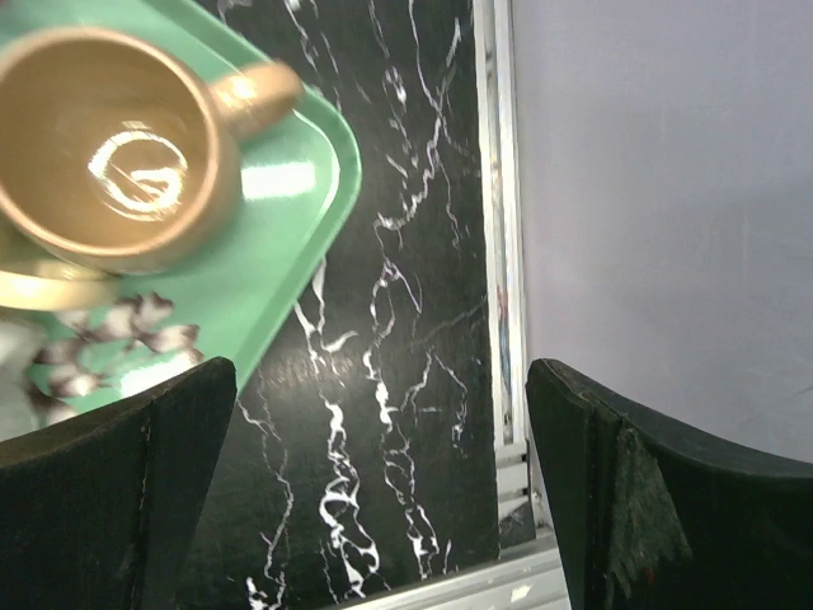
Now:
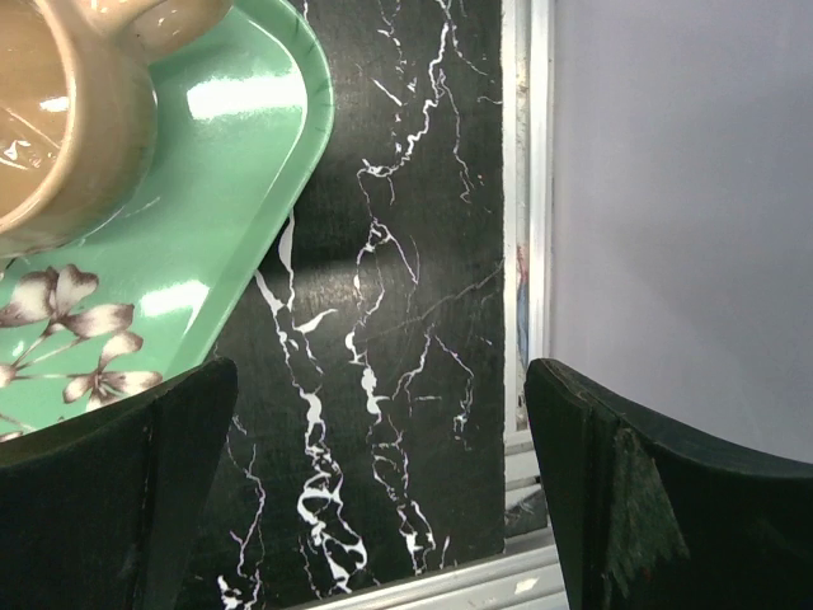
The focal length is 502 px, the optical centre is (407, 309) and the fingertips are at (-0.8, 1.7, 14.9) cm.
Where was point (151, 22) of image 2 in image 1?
[250, 117]
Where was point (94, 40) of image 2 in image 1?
[223, 126]
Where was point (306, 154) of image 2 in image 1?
[339, 210]
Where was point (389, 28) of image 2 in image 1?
[398, 122]
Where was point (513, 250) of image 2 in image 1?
[494, 289]
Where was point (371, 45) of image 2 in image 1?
[385, 133]
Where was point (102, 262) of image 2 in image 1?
[177, 290]
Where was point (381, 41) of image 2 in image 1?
[392, 130]
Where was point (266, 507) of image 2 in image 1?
[293, 509]
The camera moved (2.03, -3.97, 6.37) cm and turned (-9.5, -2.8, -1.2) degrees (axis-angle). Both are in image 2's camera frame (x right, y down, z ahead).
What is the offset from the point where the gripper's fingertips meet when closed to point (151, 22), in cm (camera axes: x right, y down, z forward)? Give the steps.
In image 1: (250, 117)
Lens distortion: small
With the camera's turn undone = (250, 117) rotated by (9.5, 2.8, 1.2) degrees = (270, 15)
Shift in x = 270 - 151 = 119 px
Pixels from centre = 270 - 407 = -137 px
Depth = (focal length · move right - pixels from centre · move ahead) / shift = (502 · 2.03 - (-137) · 6.37) / 119 = (1019.06 - (-872.69)) / 119 = 1891.75 / 119 = 15.9 cm
Right of the camera = (x - centre x) · depth / focal length = (151 - 407) · 15.9 / 502 = -8.1 cm
Down from the camera = (y - centre y) · depth / focal length = (22 - 309) · 15.9 / 502 = -9.1 cm
From the fingertips = (right, down, depth) - fingertips = (-8.1, -9.1, 15.9) - (-0.8, 1.7, 14.9) = (-7.3, -10.8, 1.0) cm
Between the fingers? no
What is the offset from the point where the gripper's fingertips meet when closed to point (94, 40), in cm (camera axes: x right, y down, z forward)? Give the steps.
In image 1: (223, 126)
Lens distortion: small
With the camera's turn undone = (223, 126) rotated by (9.5, 2.8, 1.2) degrees = (242, 25)
Shift in x = 242 - 94 = 148 px
Pixels from centre = 242 - 407 = -165 px
Depth = (focal length · move right - pixels from centre · move ahead) / shift = (502 · 2.03 - (-165) · 6.37) / 148 = (1019.06 - (-1051.05)) / 148 = 2070.11 / 148 = 14.0 cm
Right of the camera ≈ -8.9 cm
Down from the camera ≈ -7.6 cm
From the fingertips = (right, down, depth) - fingertips = (-8.9, -7.6, 14.0) - (-0.8, 1.7, 14.9) = (-8.1, -9.3, -0.9) cm
Between the fingers? no
